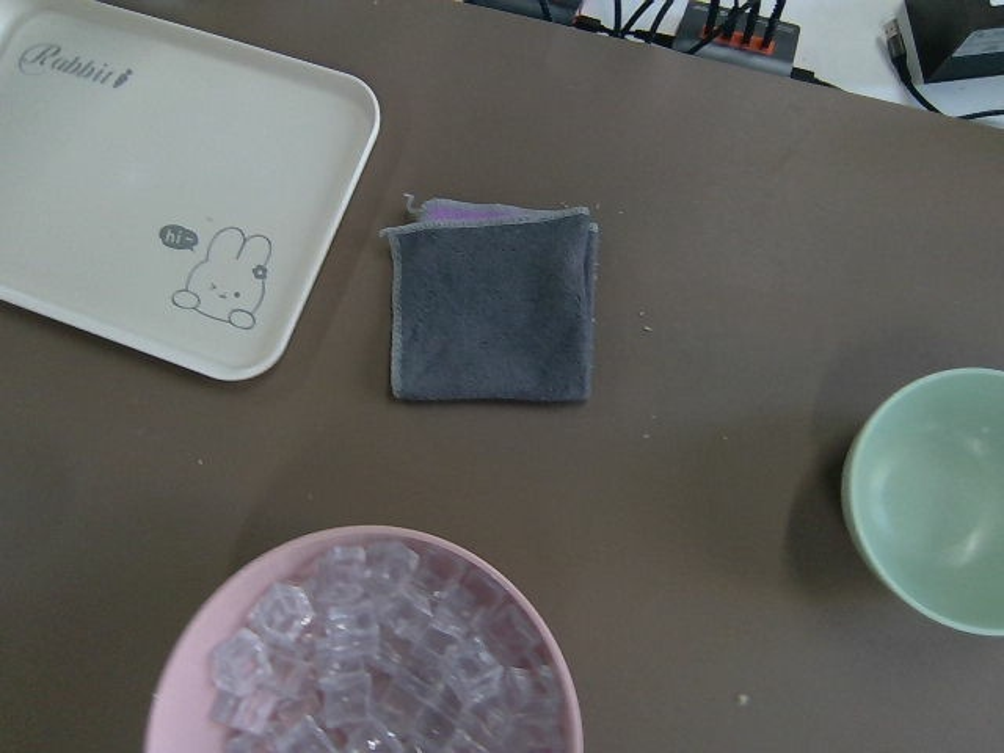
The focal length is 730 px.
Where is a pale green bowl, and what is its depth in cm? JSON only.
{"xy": [926, 461], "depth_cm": 41.5}
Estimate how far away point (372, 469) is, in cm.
44.7
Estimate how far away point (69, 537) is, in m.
0.452
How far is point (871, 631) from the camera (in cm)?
40.9
